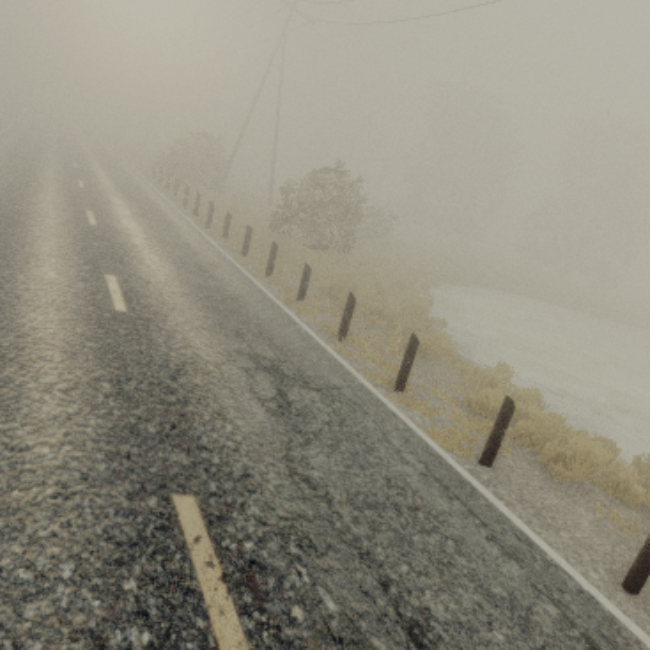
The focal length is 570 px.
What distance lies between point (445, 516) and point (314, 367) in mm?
4146

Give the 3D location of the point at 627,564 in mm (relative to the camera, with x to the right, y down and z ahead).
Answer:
(3491, 2740, 5944)

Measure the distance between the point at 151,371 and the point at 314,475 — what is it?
2721 millimetres

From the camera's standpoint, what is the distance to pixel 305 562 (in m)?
4.24

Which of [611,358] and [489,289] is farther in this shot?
[489,289]

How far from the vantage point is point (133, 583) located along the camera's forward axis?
11.9ft

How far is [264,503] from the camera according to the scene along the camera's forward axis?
4.91 meters

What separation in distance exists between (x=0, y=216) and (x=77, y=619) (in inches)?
496

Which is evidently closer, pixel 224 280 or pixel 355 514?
pixel 355 514

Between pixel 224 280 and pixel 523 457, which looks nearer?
pixel 523 457

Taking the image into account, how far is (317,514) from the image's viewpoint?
4952mm

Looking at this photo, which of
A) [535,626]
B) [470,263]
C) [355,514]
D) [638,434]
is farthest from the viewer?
[470,263]

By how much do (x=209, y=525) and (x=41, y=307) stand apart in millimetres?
5406

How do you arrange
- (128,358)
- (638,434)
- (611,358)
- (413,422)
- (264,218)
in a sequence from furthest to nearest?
(264,218) > (611,358) > (638,434) > (413,422) > (128,358)

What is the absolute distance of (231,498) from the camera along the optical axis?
4860 millimetres

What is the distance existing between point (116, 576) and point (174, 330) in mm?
5658

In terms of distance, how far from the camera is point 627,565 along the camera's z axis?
19.4ft

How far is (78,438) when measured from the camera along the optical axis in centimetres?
526

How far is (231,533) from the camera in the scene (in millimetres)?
4368

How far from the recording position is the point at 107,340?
7.83m
